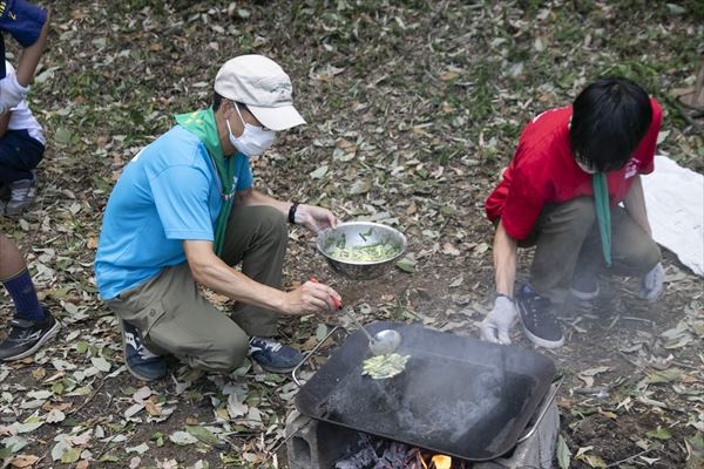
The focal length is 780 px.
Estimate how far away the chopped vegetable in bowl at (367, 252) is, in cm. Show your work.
Opposite edges: (328, 256), (399, 249)
Physical size ≈ 34.9 cm
Size in pixels = sqrt((399 - 328)^2 + (256 - 249)^2) = 71 px
Depth = focal length * physical size / size in pixels = 780 * 34.9 / 71 = 383.4 cm
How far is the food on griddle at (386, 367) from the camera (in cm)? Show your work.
Opposite edges: (361, 367), (408, 361)
Physical size ≈ 20.0 cm
Size in pixels = sqrt((408 - 361)^2 + (367 - 361)^2) = 47 px
Depth = focal length * physical size / size in pixels = 780 * 20.0 / 47 = 331.9 cm
